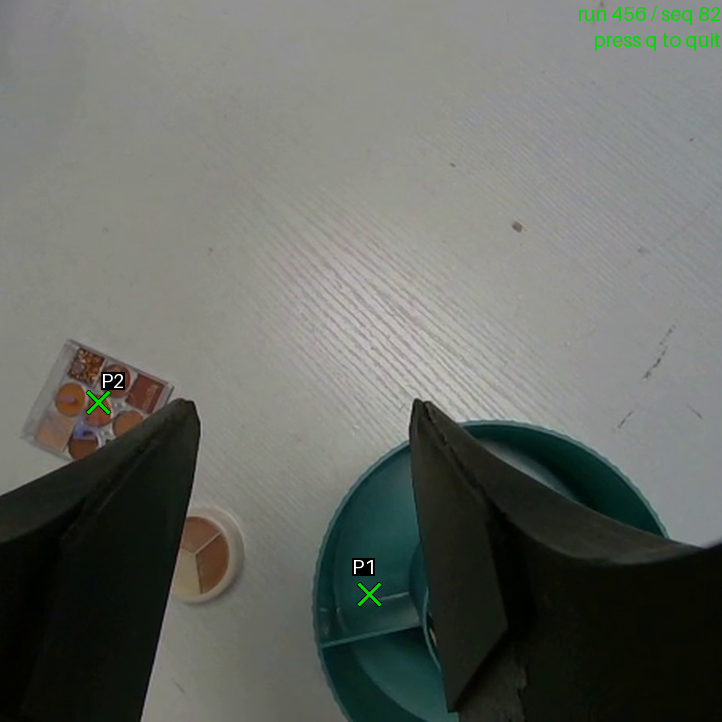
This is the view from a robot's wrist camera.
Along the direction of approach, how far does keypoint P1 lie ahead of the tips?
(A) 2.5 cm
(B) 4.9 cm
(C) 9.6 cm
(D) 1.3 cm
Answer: A
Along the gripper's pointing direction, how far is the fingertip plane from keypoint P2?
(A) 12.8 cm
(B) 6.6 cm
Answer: A
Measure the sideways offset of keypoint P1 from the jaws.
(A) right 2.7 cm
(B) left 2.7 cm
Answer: A
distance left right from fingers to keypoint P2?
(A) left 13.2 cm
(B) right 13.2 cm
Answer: A
